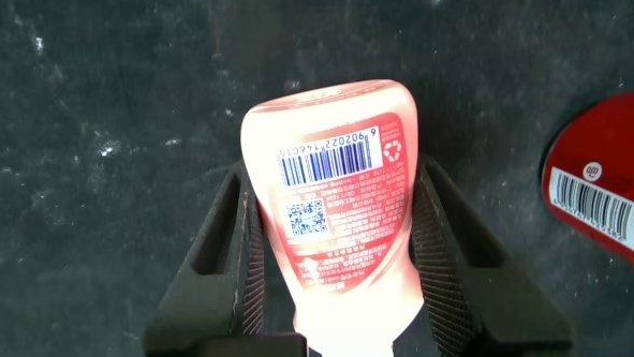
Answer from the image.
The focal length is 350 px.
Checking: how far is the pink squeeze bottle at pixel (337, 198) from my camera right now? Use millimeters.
roughly 100 millimeters

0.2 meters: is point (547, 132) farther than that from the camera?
nope

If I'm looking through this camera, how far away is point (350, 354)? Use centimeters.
roughly 12.2 centimeters

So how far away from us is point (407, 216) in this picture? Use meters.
roughly 0.111 meters

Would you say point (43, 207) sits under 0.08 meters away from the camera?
nope

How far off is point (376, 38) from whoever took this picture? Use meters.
roughly 0.113 meters

